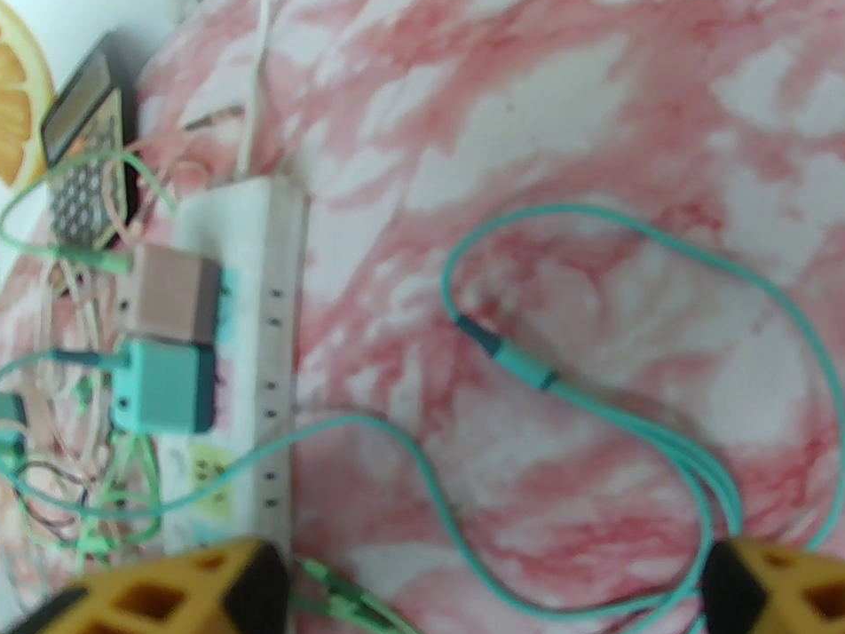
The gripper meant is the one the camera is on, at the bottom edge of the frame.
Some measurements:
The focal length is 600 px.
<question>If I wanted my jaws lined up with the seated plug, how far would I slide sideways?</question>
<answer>Looks like 6 inches left.</answer>
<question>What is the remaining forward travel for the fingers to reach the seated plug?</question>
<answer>5 inches from the fingertips.</answer>
